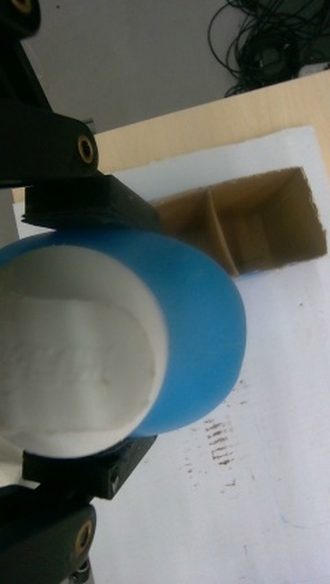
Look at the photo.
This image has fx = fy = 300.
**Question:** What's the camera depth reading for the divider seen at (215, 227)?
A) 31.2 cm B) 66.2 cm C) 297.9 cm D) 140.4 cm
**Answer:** A

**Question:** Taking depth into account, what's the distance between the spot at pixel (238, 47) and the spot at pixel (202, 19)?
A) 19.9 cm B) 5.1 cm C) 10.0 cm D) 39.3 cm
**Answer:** A

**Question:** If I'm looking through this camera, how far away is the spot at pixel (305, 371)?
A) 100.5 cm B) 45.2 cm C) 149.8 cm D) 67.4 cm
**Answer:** B

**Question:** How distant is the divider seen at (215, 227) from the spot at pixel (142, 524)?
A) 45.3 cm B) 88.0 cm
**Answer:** A

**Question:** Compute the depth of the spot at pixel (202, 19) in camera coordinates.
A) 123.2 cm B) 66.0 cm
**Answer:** A

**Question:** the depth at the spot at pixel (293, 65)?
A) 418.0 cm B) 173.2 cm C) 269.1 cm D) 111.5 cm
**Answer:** D

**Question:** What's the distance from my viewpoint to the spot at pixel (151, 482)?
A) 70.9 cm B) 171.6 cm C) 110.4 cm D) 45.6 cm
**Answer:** D

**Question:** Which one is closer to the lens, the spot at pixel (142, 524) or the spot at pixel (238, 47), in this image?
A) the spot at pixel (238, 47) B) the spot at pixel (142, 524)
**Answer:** B

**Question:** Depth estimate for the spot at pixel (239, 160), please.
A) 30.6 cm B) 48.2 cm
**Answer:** B

